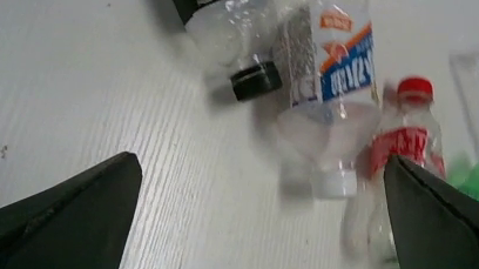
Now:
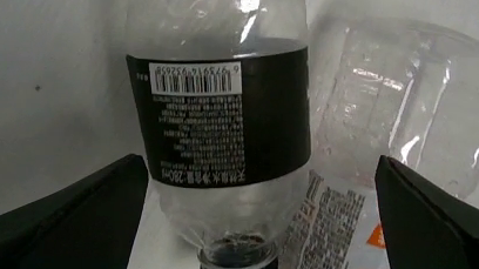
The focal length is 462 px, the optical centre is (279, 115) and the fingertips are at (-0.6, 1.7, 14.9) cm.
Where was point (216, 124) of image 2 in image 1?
out of view
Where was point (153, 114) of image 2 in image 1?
out of view
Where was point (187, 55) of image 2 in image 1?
out of view
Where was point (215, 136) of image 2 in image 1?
out of view
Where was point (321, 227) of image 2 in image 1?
[293, 40]
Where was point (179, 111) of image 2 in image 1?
out of view
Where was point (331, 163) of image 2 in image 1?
[286, 10]
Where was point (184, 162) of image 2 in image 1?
out of view
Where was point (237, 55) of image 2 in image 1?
out of view
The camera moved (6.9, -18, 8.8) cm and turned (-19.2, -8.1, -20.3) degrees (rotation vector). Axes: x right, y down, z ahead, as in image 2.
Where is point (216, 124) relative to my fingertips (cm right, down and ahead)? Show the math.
Match in image 1: out of view, so can't triangulate
Estimated depth ≈ 14.4 cm
Right of the camera = (x − centre x) × depth / focal length = (216 − 279) × 14.4 / 462 = -2.0 cm
Down from the camera = (y − centre y) × depth / focal length = (124 − 115) × 14.4 / 462 = 0.3 cm
Offset = (right, down, depth) − fingertips = (-2.0, 0.3, 14.4) − (-0.6, 1.7, 14.9) = (-1.4, -1.4, -0.5) cm
Is that point where the fingertips would close? maybe
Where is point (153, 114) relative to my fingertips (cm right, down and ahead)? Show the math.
Match in image 1: out of view, so can't triangulate
Estimated depth ≈ 14.9 cm
Right of the camera = (x − centre x) × depth / focal length = (153 − 279) × 14.9 / 462 = -4.1 cm
Down from the camera = (y − centre y) × depth / focal length = (114 − 115) × 14.9 / 462 = 0.0 cm
Offset = (right, down, depth) − fingertips = (-4.1, 0.0, 14.9) − (-0.6, 1.7, 14.9) = (-3.5, -1.7, 0.0) cm
Is that point where the fingertips would close? maybe
